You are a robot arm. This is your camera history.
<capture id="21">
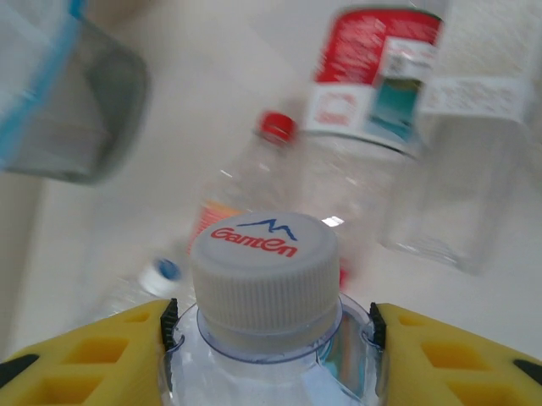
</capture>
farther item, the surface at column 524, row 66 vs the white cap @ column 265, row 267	the surface at column 524, row 66
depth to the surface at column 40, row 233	56 centimeters
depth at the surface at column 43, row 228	56 centimeters
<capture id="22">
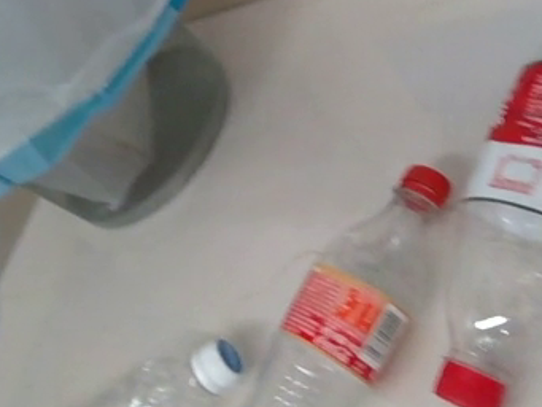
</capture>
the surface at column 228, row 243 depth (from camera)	50 centimeters
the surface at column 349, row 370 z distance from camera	33 centimeters
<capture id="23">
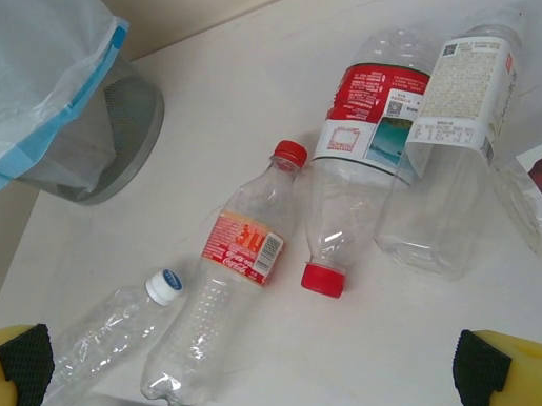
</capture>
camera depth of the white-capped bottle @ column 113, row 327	39 centimeters
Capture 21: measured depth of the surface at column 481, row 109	15 centimeters
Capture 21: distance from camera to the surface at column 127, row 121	43 centimeters
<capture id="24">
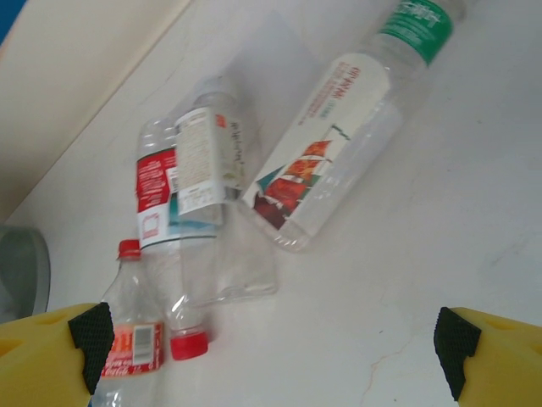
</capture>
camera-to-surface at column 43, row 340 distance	7 centimeters
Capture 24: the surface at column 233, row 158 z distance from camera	26 centimeters
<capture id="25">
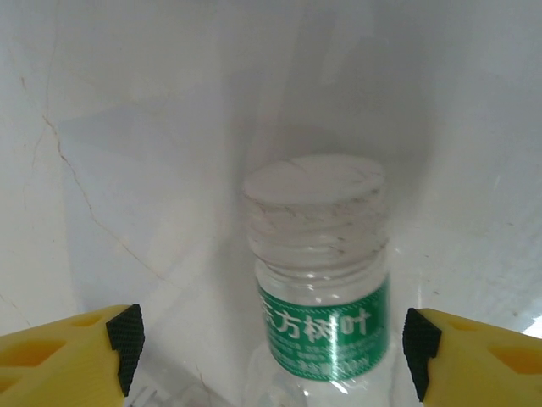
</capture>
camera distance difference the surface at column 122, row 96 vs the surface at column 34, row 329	6 centimeters
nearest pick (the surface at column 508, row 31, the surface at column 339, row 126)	the surface at column 508, row 31
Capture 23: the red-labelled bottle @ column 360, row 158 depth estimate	31 centimeters
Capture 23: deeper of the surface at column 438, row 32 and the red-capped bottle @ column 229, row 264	the surface at column 438, row 32
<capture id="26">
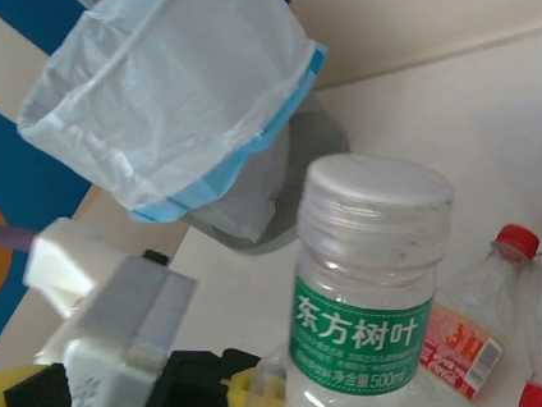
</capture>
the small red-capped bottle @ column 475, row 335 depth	32 centimeters
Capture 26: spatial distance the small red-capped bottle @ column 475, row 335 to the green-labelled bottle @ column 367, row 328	23 centimeters
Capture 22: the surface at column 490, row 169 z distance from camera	34 centimeters
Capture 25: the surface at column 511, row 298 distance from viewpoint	11 centimeters
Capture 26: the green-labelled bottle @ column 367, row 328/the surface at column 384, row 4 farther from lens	the surface at column 384, row 4
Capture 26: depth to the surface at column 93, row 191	75 centimeters
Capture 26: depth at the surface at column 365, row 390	13 centimeters
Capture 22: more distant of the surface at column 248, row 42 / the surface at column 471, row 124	the surface at column 248, row 42
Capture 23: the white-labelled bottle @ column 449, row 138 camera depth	26 centimeters
